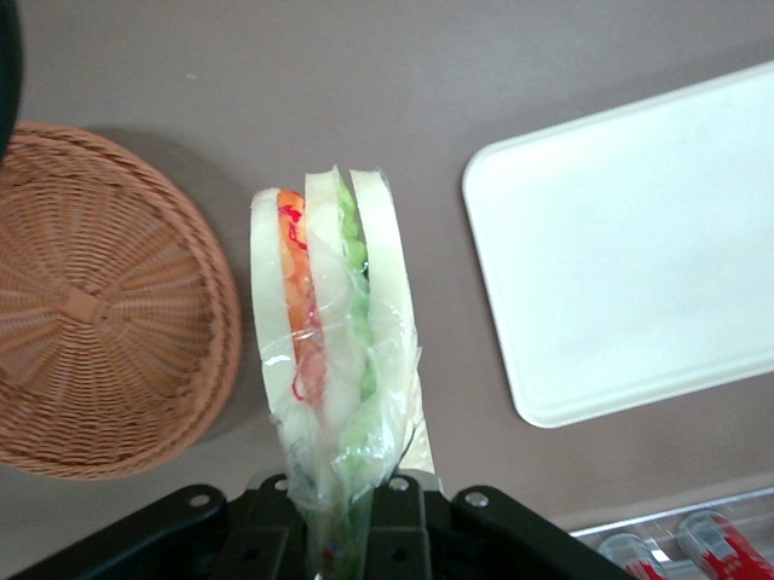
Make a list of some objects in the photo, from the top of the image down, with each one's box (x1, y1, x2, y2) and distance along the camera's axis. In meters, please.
white plastic tray: [463, 63, 774, 428]; 0.411 m
brown wicker basket: [0, 122, 242, 478]; 0.408 m
clear plastic container: [572, 488, 774, 580]; 0.480 m
red labeled bottle: [678, 511, 774, 580]; 0.463 m
red labeled bottle: [599, 533, 668, 580]; 0.471 m

